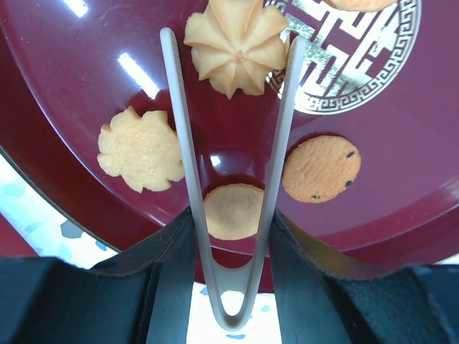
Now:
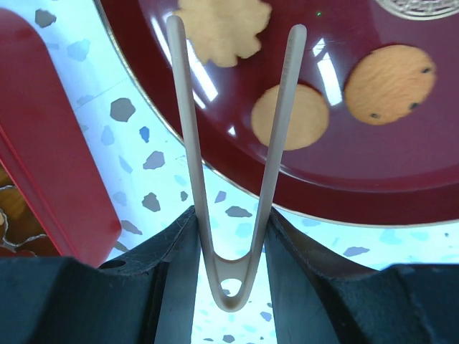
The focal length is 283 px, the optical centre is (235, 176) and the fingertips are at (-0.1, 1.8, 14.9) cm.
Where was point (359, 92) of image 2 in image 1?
[295, 181]
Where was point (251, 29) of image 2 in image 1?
[174, 157]
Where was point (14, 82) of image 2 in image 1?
out of view
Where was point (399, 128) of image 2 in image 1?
[340, 203]
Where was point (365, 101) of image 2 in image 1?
[303, 187]
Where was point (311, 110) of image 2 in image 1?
[256, 202]
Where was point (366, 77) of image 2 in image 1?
[299, 168]
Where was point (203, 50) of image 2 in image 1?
[135, 180]
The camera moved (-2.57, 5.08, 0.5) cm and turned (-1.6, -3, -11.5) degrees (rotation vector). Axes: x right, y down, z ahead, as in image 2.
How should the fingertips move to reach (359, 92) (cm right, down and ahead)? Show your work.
Same point in image 1: (295, 181)
Lens distortion: small
With the camera's turn undone = (295, 181) rotated by (1.6, 3, 11.5) degrees = (309, 187)
Parallax in y = 187 − 92 = 95 px
Pixels from centre = 187 − 176 = 11 px
Depth = (focal length × move down − pixels from centre × move ahead) ÷ parallax = (283 × 5.08 − 11 × 0.5) ÷ 95 = (1437.64 − 5.5) ÷ 95 = 1432.14 ÷ 95 = 15.1 cm
Right of the camera = (x − centre x) × depth ÷ focal length = (359 − 235) × 15.1 ÷ 283 = 6.6 cm
Down from the camera = (y − centre y) × depth ÷ focal length = (92 − 176) × 15.1 ÷ 283 = -4.5 cm
From the fingertips = (right, down, depth) − fingertips = (6.6, -4.5, 15.1) − (-0.1, 1.8, 14.9) = (6.7, -6.3, 0.2) cm
Between the fingers? no
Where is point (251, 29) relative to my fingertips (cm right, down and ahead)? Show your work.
Same point in image 1: (174, 157)
Lens distortion: small
With the camera's turn undone = (174, 157) rotated by (1.6, 3, 11.5) degrees = (195, 139)
Parallax in y = 139 − 29 = 110 px
Pixels from centre = 139 − 176 = -37 px
Depth = (focal length × move down − pixels from centre × move ahead) ÷ parallax = (283 × 5.08 − (-37) × 0.5) ÷ 110 = (1437.64 − (-18.5)) ÷ 110 = 1456.14 ÷ 110 = 13.2 cm
Right of the camera = (x − centre x) × depth ÷ focal length = (251 − 235) × 13.2 ÷ 283 = 0.7 cm
Down from the camera = (y − centre y) × depth ÷ focal length = (29 − 176) × 13.2 ÷ 283 = -6.9 cm
From the fingertips = (right, down, depth) − fingertips = (0.7, -6.9, 13.2) − (-0.1, 1.8, 14.9) = (0.8, -8.7, -1.7) cm
Between the fingers? no
